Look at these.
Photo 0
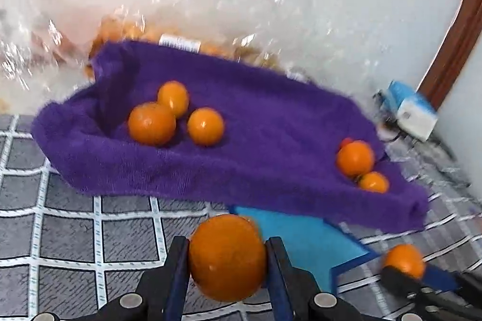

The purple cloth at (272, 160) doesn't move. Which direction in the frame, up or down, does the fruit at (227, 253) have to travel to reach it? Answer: up
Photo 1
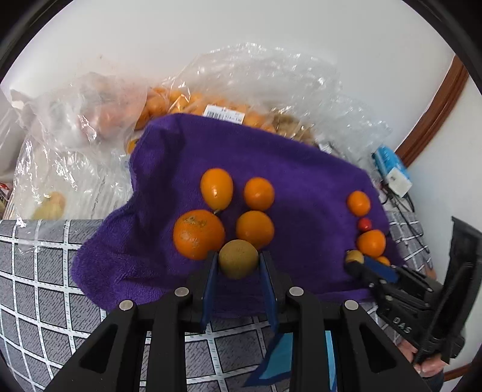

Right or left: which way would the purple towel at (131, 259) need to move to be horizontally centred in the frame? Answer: right
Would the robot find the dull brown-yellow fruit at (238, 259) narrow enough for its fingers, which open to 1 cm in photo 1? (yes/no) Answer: no
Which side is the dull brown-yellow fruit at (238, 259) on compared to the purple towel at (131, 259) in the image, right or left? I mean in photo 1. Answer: right
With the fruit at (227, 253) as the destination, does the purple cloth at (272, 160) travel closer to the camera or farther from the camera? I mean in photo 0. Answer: closer
